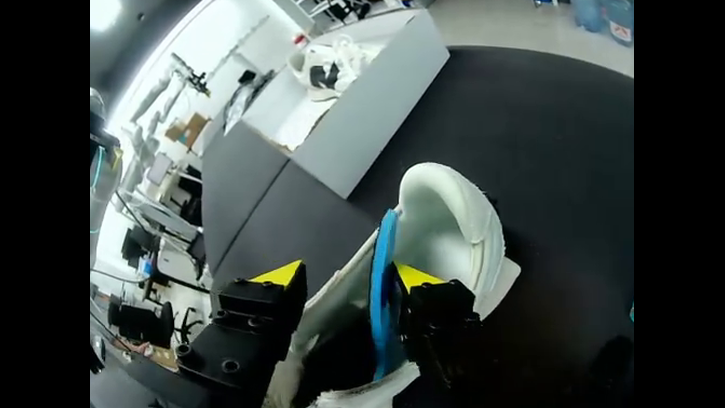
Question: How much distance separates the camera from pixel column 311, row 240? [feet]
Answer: roughly 1.0 feet

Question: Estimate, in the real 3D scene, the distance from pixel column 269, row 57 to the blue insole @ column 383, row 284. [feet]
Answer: roughly 15.6 feet

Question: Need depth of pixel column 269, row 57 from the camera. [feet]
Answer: roughly 11.4 feet

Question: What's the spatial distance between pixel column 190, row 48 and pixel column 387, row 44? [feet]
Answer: roughly 15.4 feet

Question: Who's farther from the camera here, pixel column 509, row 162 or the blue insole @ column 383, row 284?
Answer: pixel column 509, row 162

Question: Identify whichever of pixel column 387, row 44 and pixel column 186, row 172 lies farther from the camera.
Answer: pixel column 186, row 172

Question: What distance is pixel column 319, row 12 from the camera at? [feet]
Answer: roughly 10.9 feet

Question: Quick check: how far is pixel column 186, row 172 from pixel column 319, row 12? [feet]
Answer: roughly 13.5 feet

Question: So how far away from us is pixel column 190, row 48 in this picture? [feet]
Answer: roughly 8.4 feet

